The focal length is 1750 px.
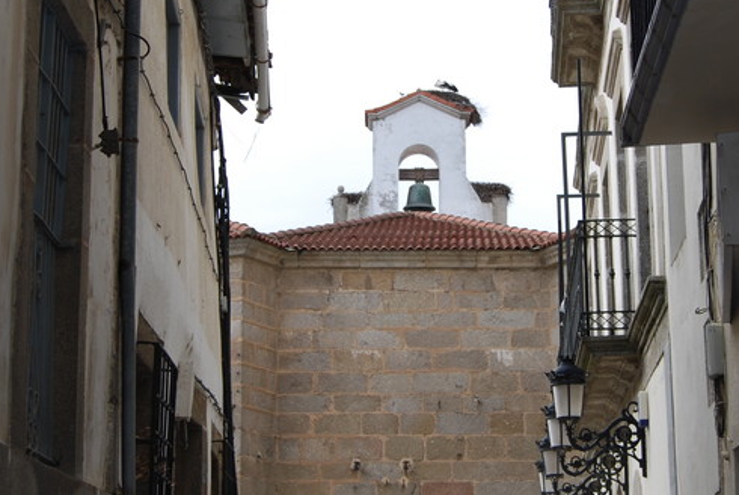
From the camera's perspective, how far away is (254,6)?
1401 cm

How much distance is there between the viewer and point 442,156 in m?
31.5

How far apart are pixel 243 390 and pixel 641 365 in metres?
10.2

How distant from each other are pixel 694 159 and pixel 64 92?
386 cm

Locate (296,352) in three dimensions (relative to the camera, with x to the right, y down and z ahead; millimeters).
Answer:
(-1022, 1465, 24622)

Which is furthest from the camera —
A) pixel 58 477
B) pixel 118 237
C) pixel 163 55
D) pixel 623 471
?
pixel 623 471

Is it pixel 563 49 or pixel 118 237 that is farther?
pixel 563 49

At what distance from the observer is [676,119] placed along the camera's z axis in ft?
23.3

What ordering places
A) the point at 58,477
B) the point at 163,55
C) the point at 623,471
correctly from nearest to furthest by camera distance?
1. the point at 58,477
2. the point at 163,55
3. the point at 623,471

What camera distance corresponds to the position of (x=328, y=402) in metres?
24.4

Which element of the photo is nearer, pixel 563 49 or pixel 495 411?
pixel 563 49

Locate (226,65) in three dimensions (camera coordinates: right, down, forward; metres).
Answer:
(-1.25, -1.59, 15.38)

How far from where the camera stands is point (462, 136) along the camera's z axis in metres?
31.6

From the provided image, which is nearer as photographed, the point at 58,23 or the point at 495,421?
the point at 58,23

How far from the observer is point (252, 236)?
2427 cm

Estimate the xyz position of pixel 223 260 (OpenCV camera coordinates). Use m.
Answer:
(-1.25, 0.11, 15.18)

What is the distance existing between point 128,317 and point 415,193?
2324cm

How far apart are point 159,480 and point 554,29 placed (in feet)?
27.8

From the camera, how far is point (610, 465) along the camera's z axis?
533 inches

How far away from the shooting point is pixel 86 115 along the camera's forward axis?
783 cm

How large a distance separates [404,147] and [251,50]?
16.2 m

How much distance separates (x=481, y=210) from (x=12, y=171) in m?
26.3

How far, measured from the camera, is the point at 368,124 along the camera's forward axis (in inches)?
1214
